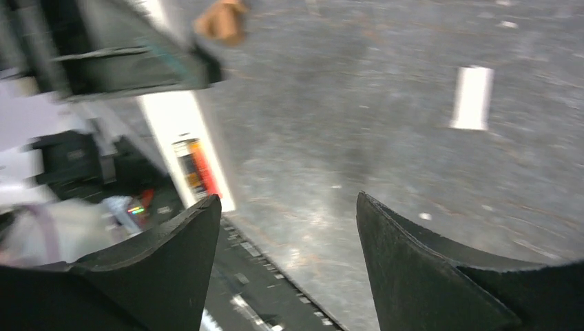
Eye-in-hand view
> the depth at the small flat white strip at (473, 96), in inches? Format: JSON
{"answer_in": 11.5}
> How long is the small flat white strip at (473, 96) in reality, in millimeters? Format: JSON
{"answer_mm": 65}
